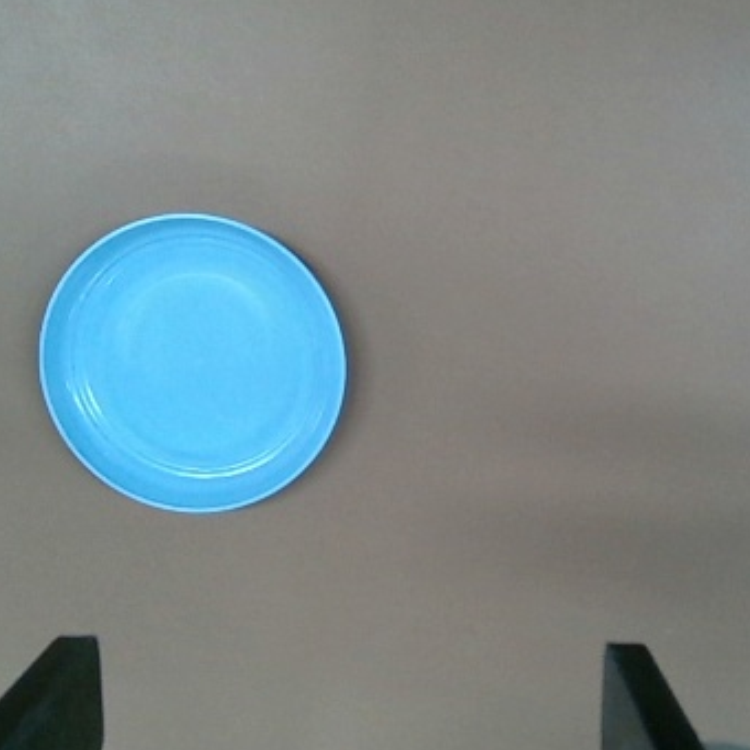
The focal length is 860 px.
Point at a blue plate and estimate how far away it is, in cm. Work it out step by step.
Location: (193, 354)
Endpoints: (40, 362), (345, 362)
Apparent size = 345 - 40 = 305 px
True size ≈ 19.9 cm
Depth = focal length · true size / apparent size = 860 · 19.9 / 305 = 56.1 cm
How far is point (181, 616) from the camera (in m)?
0.603
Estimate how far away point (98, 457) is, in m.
0.569
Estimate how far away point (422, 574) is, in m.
0.600
